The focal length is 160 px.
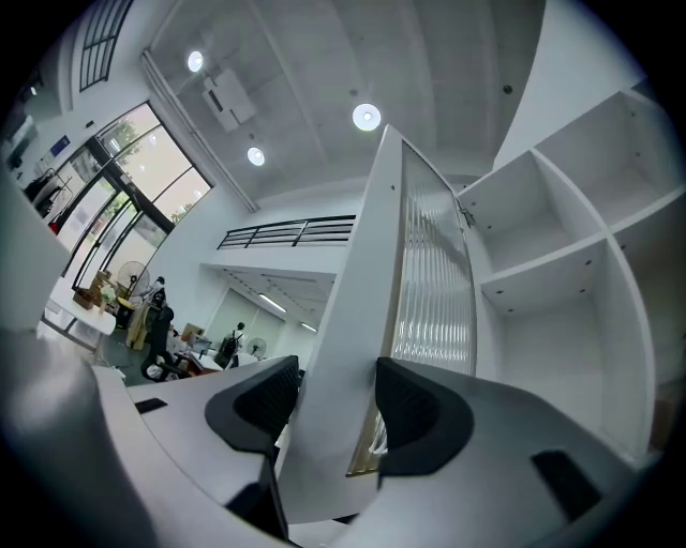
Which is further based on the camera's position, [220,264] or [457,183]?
[220,264]

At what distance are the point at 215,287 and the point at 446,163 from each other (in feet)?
22.35

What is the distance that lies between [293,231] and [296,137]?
8.663ft

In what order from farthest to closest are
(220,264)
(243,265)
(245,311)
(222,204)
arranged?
(245,311)
(222,204)
(220,264)
(243,265)

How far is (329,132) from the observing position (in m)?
3.13

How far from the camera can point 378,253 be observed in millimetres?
124

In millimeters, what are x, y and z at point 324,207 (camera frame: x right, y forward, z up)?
(-327, 3490, 1657)

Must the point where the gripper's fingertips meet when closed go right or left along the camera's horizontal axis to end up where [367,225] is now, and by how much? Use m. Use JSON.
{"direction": "right", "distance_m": 0.030}

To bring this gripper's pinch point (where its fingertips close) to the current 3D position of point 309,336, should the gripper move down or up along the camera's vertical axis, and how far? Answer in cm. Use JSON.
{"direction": "down", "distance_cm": 224.5}

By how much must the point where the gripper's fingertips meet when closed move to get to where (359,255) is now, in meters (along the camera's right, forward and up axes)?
(0.022, 0.010, 0.071)

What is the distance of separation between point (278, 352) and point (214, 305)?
3.28 m

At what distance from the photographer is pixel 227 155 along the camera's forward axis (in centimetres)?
342.6

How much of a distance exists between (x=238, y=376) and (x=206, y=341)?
5.23 m

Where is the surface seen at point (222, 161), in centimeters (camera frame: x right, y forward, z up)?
(-330.0, 340.2, 338.6)

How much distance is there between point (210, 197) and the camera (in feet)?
12.05

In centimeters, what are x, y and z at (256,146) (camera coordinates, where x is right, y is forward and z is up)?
(-230.1, 350.4, 377.2)

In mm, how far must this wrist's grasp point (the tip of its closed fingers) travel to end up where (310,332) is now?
6719

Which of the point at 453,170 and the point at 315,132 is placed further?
the point at 315,132

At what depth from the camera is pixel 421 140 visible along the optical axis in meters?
2.91

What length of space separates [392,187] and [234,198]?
5932 millimetres

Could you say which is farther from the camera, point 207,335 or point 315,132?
point 207,335

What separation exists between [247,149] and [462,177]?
556.3cm

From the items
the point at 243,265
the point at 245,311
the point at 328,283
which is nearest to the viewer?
the point at 328,283

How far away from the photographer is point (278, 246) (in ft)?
10.27

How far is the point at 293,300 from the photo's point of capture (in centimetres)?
453.2

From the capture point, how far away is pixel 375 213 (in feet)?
0.43

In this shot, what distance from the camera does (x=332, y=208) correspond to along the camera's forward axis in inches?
132.22
